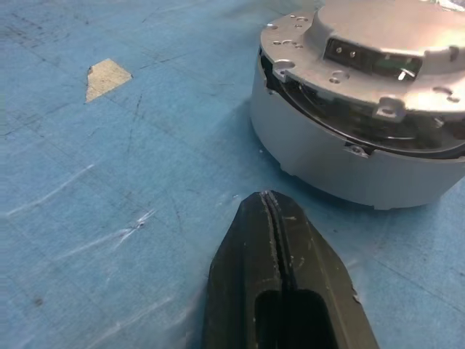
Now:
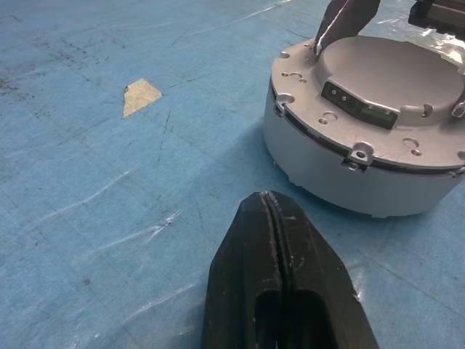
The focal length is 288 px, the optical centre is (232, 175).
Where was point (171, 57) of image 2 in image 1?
[142, 35]
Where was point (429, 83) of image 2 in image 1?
moved
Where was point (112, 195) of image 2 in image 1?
[72, 194]
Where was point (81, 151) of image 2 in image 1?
[34, 142]
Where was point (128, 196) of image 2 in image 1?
[92, 194]
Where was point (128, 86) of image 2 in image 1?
[93, 66]
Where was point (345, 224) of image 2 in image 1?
[341, 218]
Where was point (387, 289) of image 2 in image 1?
[391, 291]
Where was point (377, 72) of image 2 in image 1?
moved
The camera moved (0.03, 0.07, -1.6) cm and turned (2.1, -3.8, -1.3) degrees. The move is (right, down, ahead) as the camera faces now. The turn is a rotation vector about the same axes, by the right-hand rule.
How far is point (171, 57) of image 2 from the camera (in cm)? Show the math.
Same point in image 1: (142, 35)
Lens distortion: small
Corrected for the turn = (142, 35) rotated by (-2.1, 3.8, 1.3) degrees = (167, 48)
Parallax in y = 48 - 57 = -9 px, too small to triangulate
Depth ≈ 20.1 cm
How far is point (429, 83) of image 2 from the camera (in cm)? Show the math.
Same point in image 1: it moved, so can't triangulate
Depth ≈ 11.0 cm
